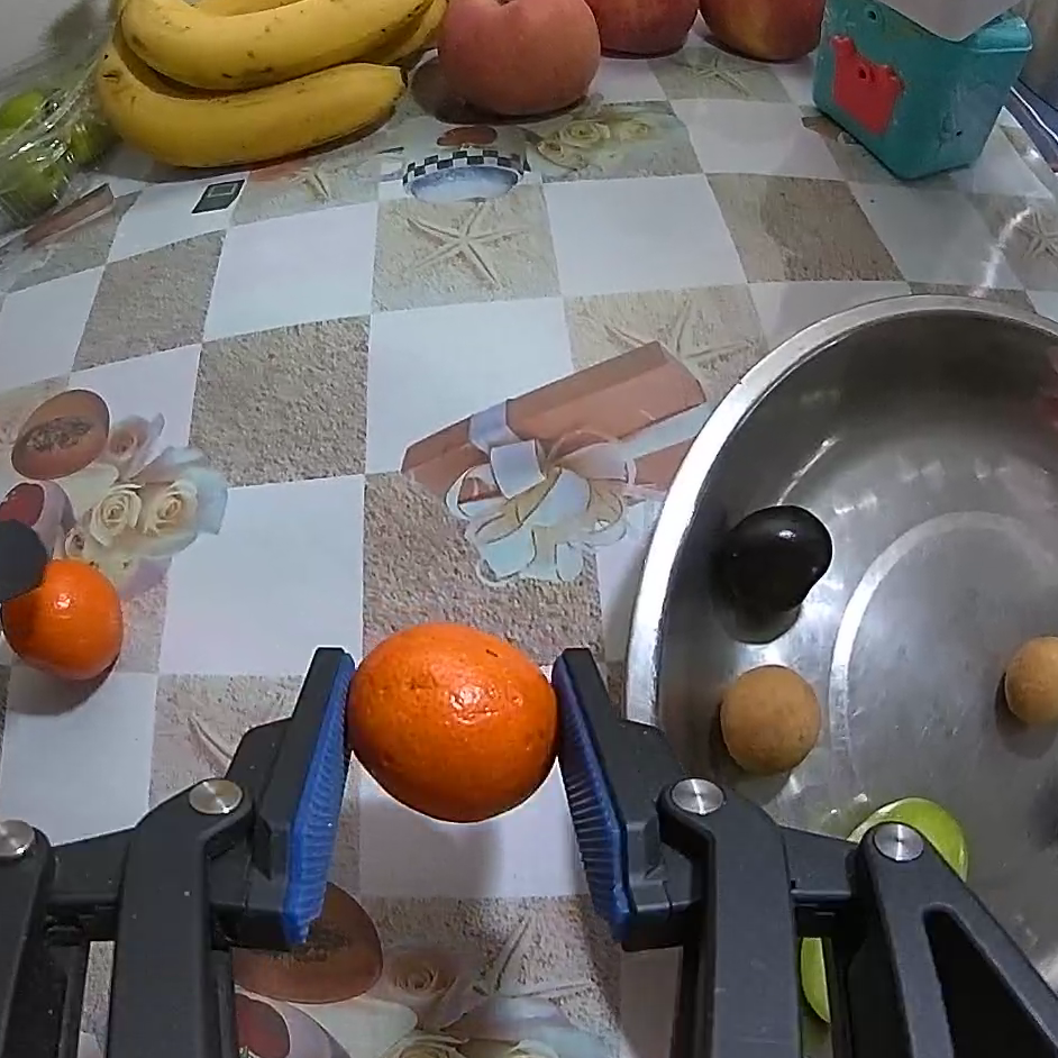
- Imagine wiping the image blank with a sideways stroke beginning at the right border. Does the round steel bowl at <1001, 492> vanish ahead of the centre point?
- Yes.
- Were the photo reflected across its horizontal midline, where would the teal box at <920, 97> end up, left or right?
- Right.
